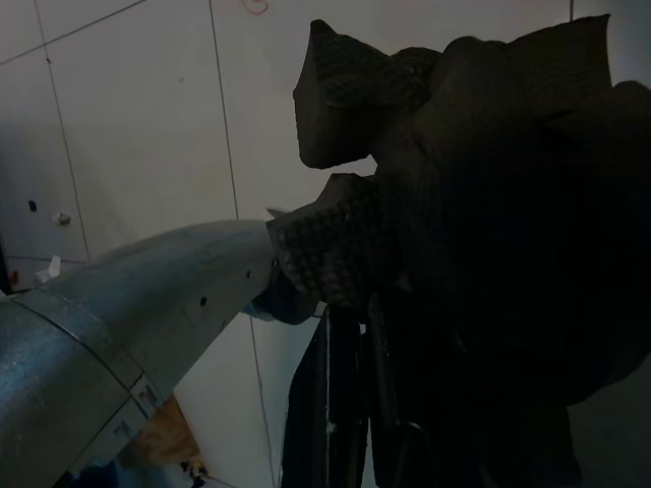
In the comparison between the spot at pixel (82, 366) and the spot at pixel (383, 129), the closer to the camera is the spot at pixel (383, 129).
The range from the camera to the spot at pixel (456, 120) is 6.4 centimeters.
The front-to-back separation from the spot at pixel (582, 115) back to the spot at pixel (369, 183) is 2.2 centimeters.
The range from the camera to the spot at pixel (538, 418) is 7.6 centimeters.
